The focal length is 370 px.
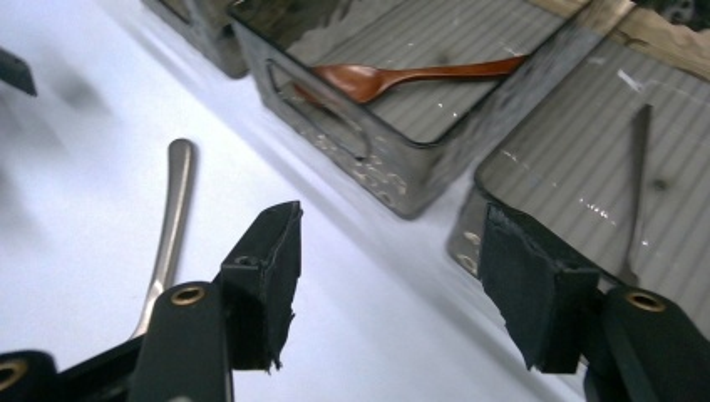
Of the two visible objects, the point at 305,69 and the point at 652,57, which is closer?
the point at 305,69

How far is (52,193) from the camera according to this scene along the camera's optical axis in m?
0.246

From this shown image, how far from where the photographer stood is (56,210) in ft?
0.786

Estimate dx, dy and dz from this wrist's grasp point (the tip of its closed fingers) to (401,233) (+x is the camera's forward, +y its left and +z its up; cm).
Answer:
(10.6, -1.9, -1.3)

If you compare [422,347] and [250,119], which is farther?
[250,119]

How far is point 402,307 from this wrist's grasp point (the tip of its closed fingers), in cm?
10.1

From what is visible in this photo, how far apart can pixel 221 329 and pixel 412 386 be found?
0.489 feet

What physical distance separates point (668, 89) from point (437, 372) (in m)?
0.268

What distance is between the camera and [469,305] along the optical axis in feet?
0.645

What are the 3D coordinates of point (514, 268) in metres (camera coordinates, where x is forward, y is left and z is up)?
(0.083, -0.037, -0.016)

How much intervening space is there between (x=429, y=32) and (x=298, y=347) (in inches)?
10.36

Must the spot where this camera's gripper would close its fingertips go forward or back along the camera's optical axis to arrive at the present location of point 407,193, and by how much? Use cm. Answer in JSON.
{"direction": "forward", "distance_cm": 8.4}

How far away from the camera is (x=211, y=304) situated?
0.064 m

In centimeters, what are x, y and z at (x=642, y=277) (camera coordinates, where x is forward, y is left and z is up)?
(20.2, -16.1, -4.3)

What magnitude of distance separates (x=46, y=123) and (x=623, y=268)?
0.408m

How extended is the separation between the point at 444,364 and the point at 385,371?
3.0 cm

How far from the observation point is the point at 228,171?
24.6 centimetres

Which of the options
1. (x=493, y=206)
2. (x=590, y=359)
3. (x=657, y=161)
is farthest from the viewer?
(x=657, y=161)

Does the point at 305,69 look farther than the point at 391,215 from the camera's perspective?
No

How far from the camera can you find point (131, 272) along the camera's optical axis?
216 mm

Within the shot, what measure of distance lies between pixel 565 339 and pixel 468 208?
0.099m

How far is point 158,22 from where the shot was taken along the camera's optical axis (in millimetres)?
327

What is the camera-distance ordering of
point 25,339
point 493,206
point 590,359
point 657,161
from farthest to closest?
1. point 657,161
2. point 25,339
3. point 493,206
4. point 590,359

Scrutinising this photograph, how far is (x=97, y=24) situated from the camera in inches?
13.02

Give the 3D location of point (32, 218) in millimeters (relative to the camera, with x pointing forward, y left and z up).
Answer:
(237, 211, -12)

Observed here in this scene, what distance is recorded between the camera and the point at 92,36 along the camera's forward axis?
0.323 metres

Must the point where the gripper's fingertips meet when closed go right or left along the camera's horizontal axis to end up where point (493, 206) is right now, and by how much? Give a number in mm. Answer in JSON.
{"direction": "right", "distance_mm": 27}
